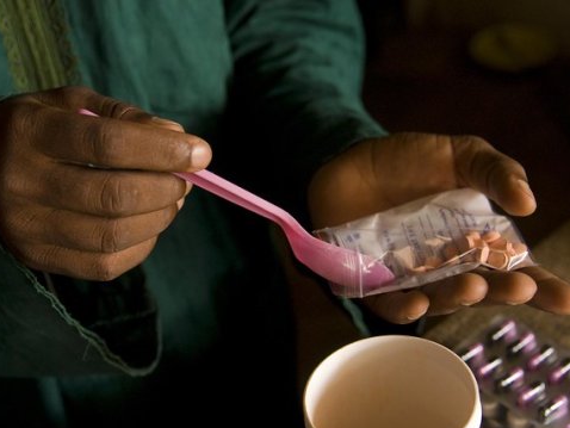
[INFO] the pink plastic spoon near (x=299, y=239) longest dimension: 0.145 m
